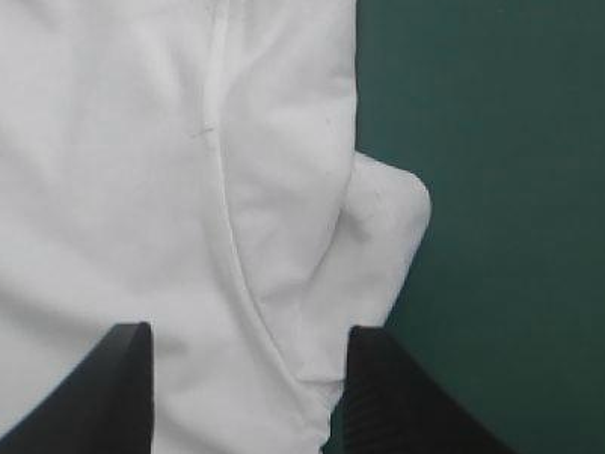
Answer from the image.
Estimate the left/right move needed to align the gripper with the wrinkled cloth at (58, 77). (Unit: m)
Left: 0.084 m

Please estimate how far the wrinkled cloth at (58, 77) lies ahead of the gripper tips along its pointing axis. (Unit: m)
About 0.227 m

